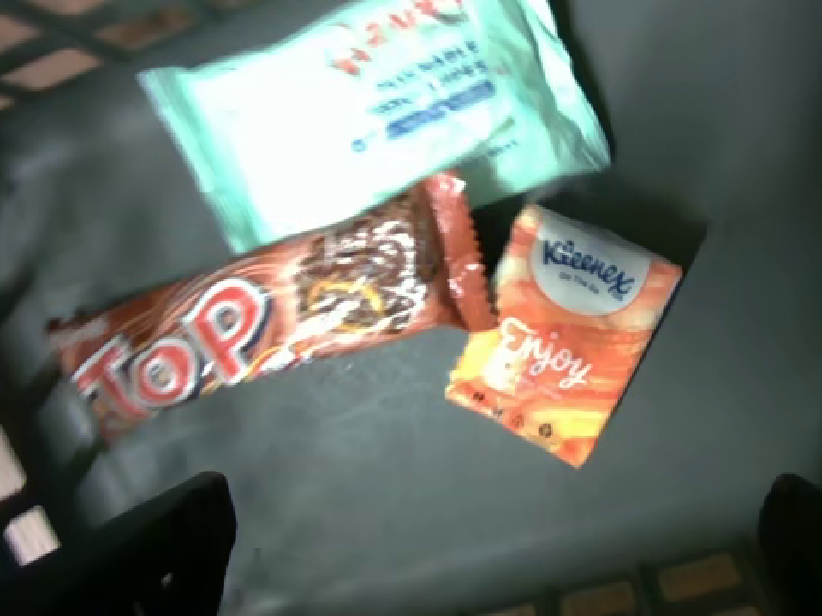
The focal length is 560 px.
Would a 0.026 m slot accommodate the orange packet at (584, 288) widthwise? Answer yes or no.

no

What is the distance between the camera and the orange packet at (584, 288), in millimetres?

approximately 172 mm

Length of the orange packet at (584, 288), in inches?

approximately 2.8 in

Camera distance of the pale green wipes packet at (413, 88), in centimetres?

approximately 17.0 cm

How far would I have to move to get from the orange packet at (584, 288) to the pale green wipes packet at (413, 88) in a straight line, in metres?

approximately 0.081 m

